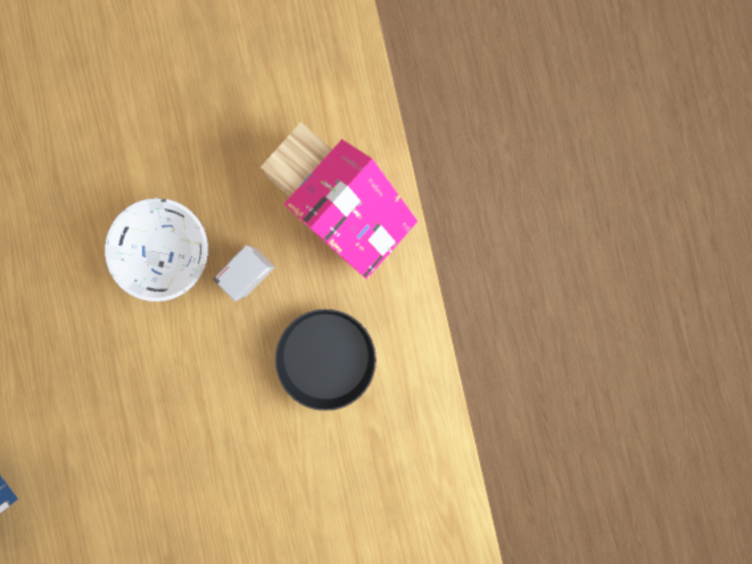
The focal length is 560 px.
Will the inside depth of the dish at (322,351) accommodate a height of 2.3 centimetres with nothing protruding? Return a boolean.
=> false
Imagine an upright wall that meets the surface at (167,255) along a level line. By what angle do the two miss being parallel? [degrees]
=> approx. 90°
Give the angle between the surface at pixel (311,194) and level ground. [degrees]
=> approx. 37°
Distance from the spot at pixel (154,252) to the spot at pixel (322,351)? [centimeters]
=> approx. 17.0 centimetres
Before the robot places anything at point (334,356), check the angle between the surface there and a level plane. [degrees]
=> approx. 0°
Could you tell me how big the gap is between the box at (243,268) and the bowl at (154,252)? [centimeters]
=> approx. 1.4 centimetres
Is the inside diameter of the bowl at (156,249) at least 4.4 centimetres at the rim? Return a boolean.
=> true
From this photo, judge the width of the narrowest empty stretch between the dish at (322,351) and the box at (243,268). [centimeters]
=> approx. 4.3 centimetres
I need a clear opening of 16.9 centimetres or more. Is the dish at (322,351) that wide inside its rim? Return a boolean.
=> false
